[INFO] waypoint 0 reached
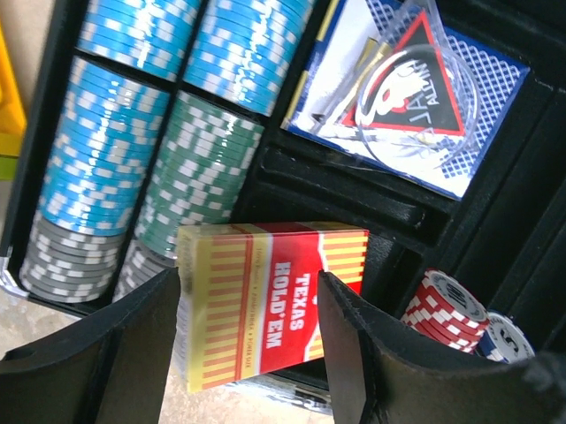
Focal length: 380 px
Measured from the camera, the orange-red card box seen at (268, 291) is 162 mm away.
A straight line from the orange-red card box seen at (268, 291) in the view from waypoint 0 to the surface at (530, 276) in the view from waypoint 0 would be 157 mm long.
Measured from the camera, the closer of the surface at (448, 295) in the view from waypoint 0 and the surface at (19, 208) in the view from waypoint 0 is the surface at (19, 208) in the view from waypoint 0.
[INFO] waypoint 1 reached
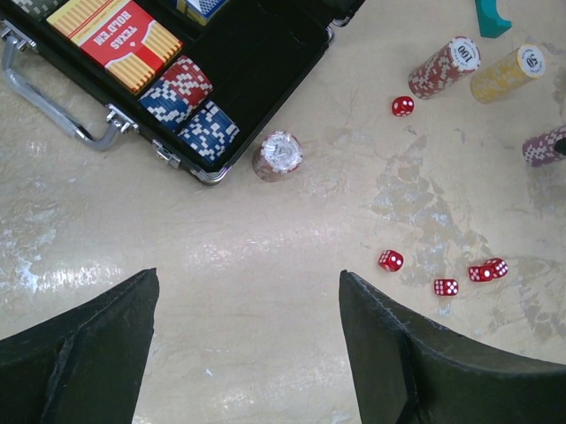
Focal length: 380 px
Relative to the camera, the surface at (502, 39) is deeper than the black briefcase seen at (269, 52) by 126 mm.
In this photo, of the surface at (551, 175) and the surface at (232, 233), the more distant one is the surface at (551, 175).
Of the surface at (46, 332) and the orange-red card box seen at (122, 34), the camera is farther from the orange-red card box seen at (122, 34).
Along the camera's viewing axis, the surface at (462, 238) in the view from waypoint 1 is 442 mm out.
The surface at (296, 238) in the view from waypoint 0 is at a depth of 163 mm.
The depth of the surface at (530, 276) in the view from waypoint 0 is 219 mm.
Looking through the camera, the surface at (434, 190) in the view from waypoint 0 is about 179 mm away.
